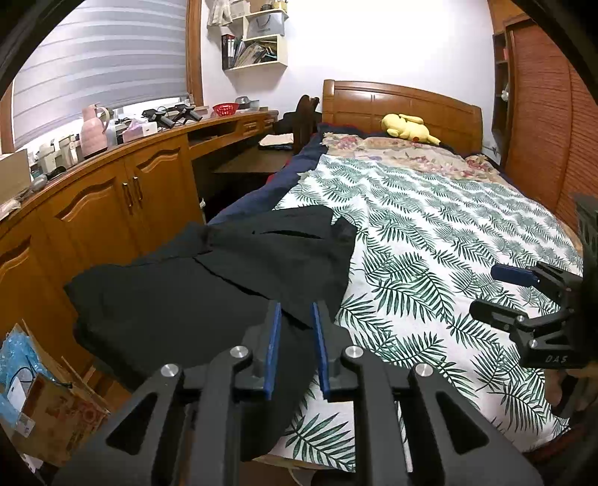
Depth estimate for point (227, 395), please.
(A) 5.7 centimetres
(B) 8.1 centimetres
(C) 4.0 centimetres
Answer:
A
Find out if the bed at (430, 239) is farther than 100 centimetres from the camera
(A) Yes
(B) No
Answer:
B
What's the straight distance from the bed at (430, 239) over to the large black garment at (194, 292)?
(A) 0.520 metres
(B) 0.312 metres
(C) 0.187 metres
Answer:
A
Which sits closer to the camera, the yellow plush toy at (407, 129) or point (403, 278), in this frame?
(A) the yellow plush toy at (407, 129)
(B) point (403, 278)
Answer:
B
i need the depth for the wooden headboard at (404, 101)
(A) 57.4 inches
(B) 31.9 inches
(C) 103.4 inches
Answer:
A
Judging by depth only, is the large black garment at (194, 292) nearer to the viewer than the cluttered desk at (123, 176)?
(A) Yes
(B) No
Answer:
A
